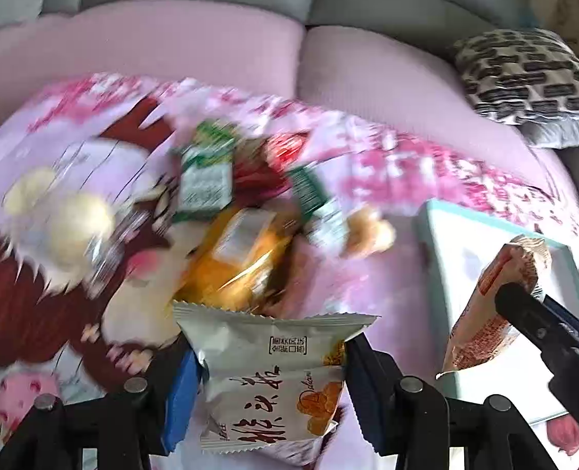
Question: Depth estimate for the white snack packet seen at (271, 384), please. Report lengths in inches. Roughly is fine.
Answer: 4 in

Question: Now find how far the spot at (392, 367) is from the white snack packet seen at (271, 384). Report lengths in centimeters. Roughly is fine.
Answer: 4 cm

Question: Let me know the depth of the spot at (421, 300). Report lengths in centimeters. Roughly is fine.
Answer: 26 cm

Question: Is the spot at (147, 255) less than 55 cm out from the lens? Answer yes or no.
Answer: Yes

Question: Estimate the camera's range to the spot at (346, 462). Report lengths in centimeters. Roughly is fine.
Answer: 17 cm

